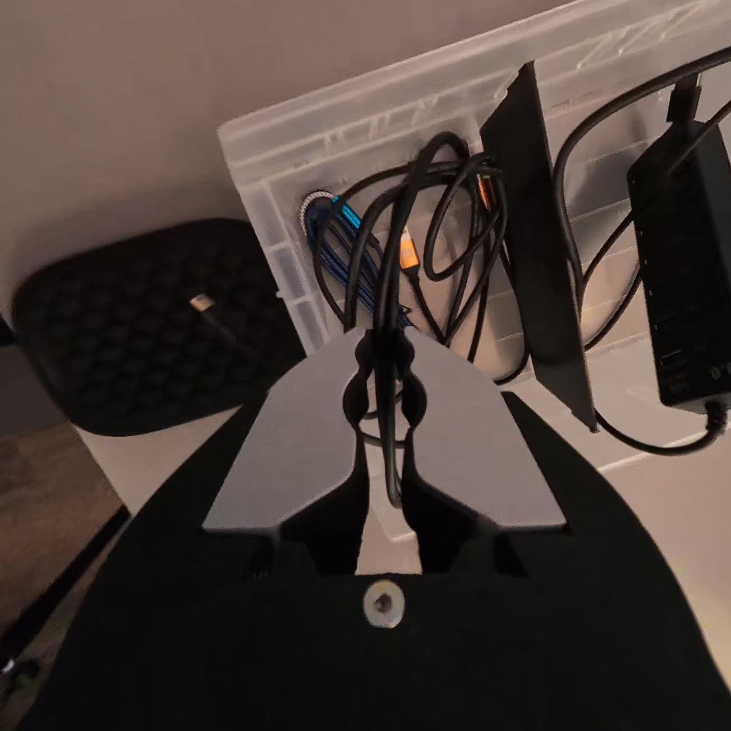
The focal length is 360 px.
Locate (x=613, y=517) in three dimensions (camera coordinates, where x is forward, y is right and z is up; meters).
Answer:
(0.063, 0.045, -0.028)

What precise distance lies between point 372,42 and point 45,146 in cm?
21.1

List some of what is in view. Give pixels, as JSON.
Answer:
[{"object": "clear bin", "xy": [258, 165]}]

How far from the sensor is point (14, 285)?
0.26 meters

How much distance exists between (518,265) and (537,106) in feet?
0.33

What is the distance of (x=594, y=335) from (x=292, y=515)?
289mm

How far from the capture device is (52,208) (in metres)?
0.24

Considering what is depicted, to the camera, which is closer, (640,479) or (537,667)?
(537,667)

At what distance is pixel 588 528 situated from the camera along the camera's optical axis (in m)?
0.06

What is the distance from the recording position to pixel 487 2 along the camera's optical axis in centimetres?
21.0

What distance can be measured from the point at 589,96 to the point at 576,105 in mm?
11

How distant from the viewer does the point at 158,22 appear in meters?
0.21

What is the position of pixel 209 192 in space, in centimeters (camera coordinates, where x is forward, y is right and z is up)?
(24.1, -10.1, 11.4)

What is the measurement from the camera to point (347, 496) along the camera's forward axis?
0.236ft

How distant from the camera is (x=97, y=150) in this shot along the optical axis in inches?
9.17

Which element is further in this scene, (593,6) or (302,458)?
(593,6)

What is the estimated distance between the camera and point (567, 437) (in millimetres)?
220

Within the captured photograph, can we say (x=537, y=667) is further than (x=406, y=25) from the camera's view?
No
